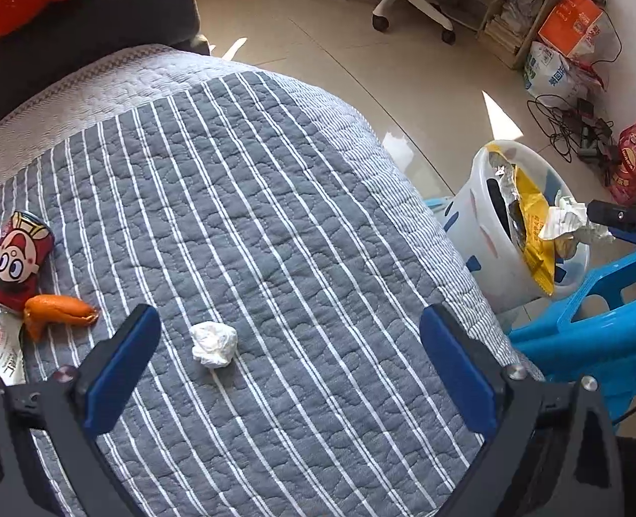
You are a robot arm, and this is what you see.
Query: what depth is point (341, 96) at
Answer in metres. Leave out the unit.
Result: 0.714
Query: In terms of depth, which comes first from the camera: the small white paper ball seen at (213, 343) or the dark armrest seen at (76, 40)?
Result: small white paper ball
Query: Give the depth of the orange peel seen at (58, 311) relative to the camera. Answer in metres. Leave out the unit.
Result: 0.178
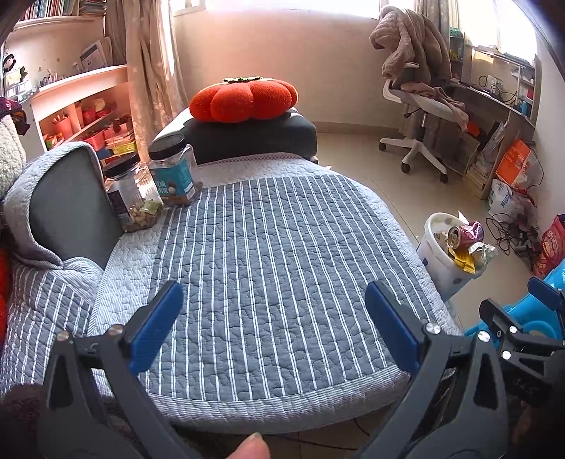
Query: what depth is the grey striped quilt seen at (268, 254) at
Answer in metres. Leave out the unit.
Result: 0.394
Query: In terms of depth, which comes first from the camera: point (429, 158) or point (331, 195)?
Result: point (331, 195)
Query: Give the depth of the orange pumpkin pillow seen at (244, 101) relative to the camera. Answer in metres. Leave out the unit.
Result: 0.537
